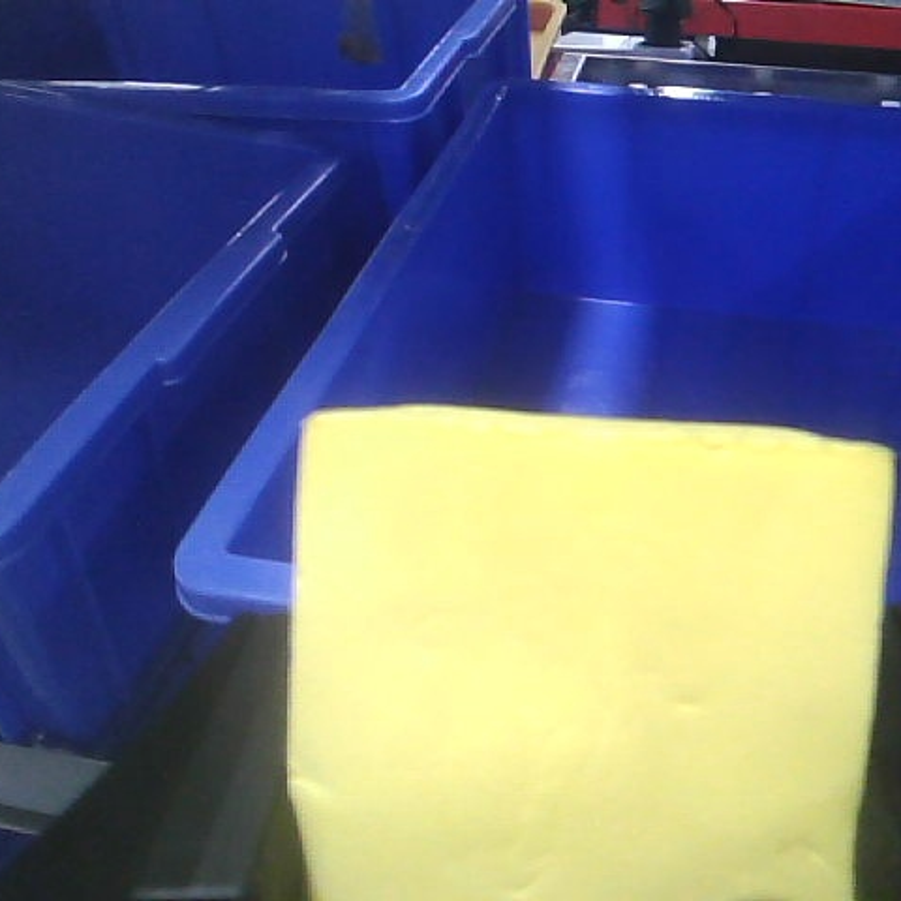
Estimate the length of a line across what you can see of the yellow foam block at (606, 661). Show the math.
True size ≈ 5.4 cm
Endpoints: (292, 649), (877, 673)
Size in the image = √((877 - 292)² + (673 - 649)²) = 585 px
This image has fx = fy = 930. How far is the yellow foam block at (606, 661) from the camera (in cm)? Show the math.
Distance from the camera = focal length · true size / size in the image = 930 · 5.4 / 585 = 8.6 cm
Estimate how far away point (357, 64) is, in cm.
86.7
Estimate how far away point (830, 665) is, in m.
0.086
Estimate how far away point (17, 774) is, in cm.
41.7
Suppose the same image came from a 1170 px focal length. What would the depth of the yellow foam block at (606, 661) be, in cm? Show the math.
Distance from the camera = focal length · true size / size in the image = 1170 · 5.4 / 585 = 10.8 cm
